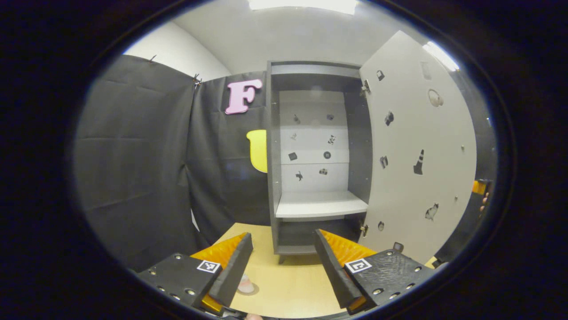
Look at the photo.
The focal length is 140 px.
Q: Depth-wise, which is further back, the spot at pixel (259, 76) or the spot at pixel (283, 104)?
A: The spot at pixel (259, 76).
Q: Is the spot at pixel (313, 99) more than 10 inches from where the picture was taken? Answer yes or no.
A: Yes.
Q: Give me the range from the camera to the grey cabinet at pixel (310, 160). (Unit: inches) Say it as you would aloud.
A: Twenty-nine inches.
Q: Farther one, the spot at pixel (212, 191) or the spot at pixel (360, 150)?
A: The spot at pixel (212, 191).
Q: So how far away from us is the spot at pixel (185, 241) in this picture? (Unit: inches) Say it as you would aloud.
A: Twenty-nine inches.
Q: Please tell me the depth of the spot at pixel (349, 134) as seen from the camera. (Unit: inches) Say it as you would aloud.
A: Twenty-seven inches.
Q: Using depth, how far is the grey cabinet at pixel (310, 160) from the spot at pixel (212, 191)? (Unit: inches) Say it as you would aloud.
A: Thirty inches.
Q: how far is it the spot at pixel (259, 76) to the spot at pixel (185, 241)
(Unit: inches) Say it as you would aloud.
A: Sixty-three inches.
